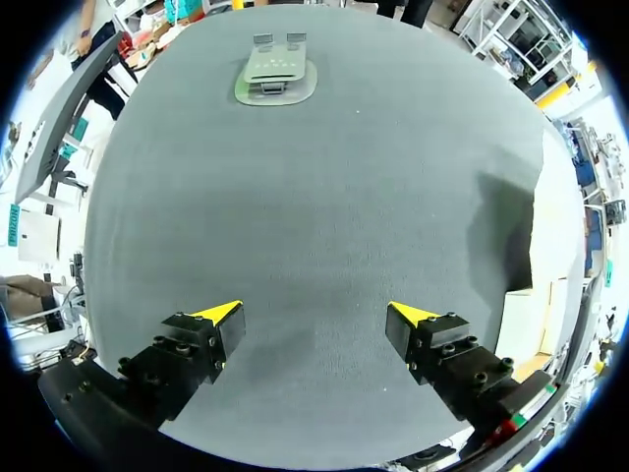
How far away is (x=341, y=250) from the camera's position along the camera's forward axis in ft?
0.494

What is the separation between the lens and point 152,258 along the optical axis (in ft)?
0.456

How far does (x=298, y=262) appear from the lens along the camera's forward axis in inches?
5.81

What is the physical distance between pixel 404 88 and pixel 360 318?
0.235 m

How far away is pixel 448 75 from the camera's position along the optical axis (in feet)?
0.623

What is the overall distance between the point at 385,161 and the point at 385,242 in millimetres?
68

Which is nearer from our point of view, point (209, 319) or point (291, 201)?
point (209, 319)

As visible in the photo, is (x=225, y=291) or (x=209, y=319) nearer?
(x=209, y=319)

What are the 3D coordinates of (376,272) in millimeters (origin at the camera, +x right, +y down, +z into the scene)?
(46, 32, 150)

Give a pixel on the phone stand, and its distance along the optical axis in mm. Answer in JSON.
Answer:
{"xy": [276, 77], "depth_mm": 148}

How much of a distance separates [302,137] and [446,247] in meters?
0.156

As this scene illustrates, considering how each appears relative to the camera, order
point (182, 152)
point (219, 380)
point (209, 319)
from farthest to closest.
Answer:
point (182, 152) > point (219, 380) > point (209, 319)

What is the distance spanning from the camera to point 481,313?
151 mm

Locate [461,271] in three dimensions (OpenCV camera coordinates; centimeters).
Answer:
(13.4, 3.8, 15.5)

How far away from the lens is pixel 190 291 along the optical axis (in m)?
0.139

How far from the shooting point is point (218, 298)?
140mm

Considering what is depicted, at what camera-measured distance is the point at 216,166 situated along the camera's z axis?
0.500ft

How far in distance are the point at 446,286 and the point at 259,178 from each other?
0.182 meters
